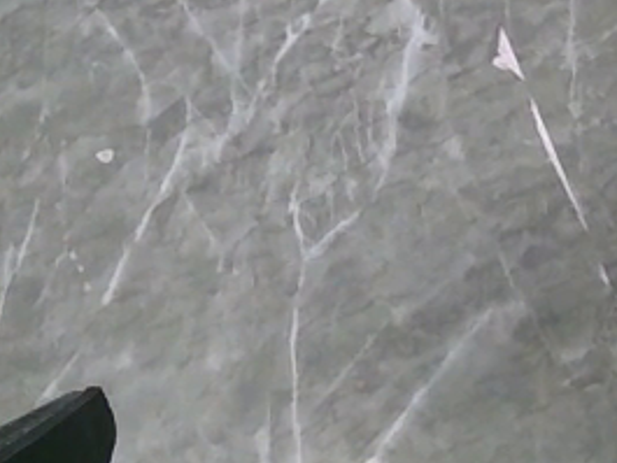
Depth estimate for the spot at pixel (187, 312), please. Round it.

37 cm

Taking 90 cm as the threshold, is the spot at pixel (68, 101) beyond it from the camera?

No

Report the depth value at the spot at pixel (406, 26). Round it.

41 cm

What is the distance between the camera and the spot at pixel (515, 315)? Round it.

35 cm

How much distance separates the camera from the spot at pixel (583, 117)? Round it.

38 cm

